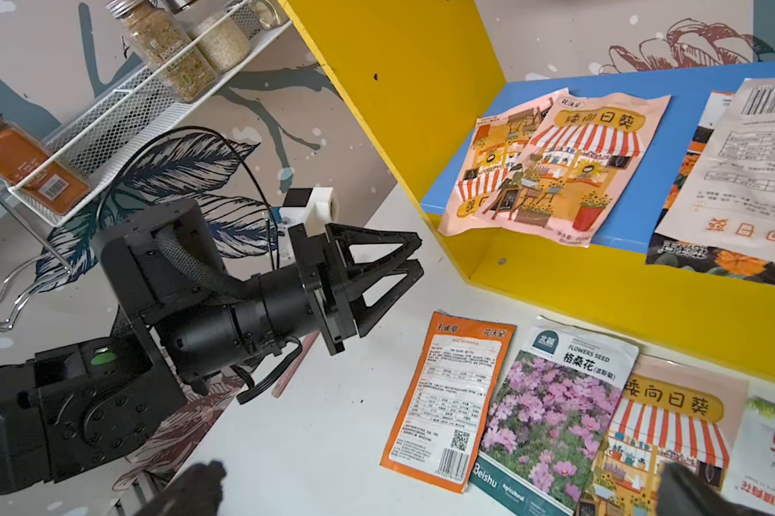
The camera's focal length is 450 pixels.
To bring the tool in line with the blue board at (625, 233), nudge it right.
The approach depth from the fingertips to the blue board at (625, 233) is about 23.6 cm.
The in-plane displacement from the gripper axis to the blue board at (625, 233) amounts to 14.2 cm to the right and 6.3 cm down.
